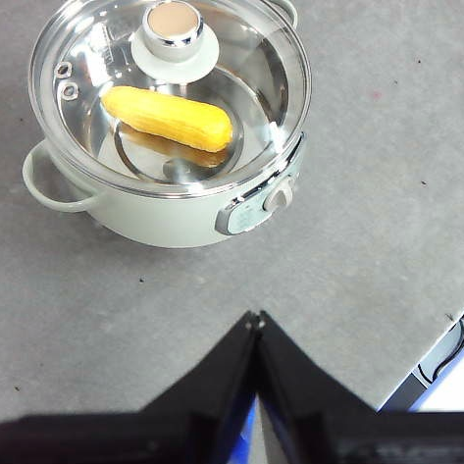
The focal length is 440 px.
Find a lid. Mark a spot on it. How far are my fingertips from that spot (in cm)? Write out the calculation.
Where the fingertips would meet: at (255, 326), depth ≈ 13.3 cm
Lid: at (258, 60), depth ≈ 45.5 cm
Ahead = object depth − fingertip depth = 45.5 − 13.3 = 32.2 cm
Right of the fingertips ≈ 0.3 cm
Down from the fingertips ≈ -20.6 cm
Total distance = √(ahead² + right² + down²) = √(32.2² + 0.3² + (-20.6)²) = 38.2 cm
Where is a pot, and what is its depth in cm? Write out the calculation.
Position in the image: (171, 212)
Edge pixels: (38, 124), (302, 124)
Size in pixels = 302 − 38 = 264 px
Actual size ≈ 21.7 cm
Depth = focal length × actual size / size in pixels = 440 × 21.7 / 264 = 36.2 cm
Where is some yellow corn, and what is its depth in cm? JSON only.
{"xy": [169, 116], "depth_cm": 42.9}
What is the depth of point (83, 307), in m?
0.45
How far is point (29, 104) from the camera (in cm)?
52.1
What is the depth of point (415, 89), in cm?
58.8
